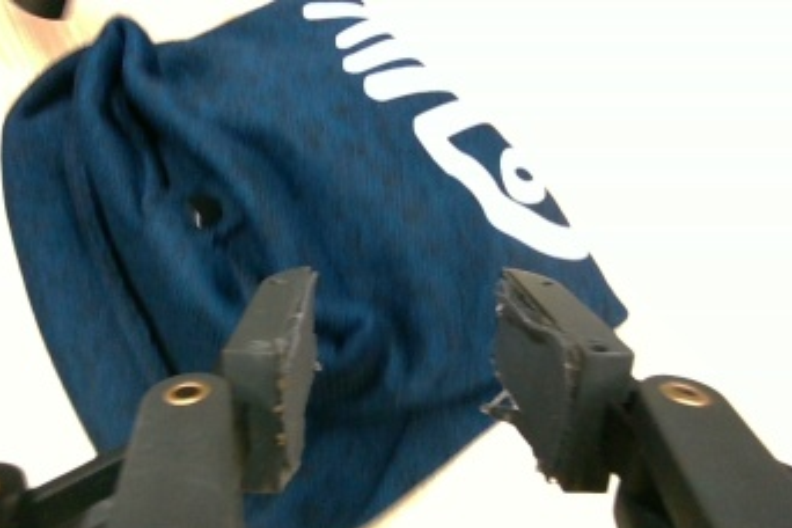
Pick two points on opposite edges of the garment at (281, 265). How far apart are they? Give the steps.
Actual span ≈ 19.1 cm
Edges: (102, 32), (436, 467)
Span in pixels = √((436 − 102)² + (467 − 32)²) = 548 px
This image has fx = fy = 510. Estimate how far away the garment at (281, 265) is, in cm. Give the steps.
Depth = focal length × actual span / span in pixels = 510 × 19.1 / 548 = 17.8 cm
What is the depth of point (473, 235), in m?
0.168
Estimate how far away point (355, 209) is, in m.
0.164
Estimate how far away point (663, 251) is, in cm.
21.8
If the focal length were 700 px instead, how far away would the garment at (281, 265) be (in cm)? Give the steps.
Depth = focal length × actual span / span in pixels = 700 × 19.1 / 548 = 24.4 cm
